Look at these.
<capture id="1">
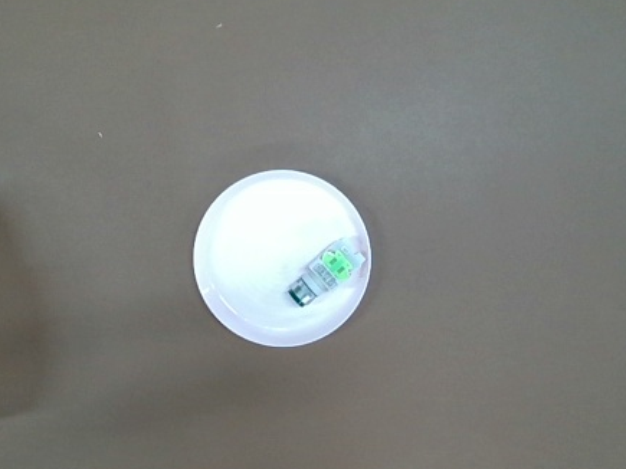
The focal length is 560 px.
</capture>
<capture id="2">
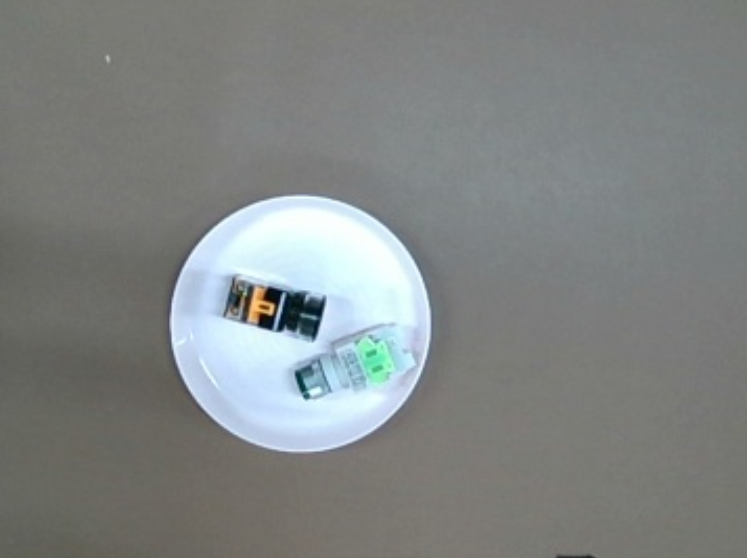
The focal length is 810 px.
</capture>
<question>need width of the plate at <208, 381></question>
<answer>7.3 inches</answer>
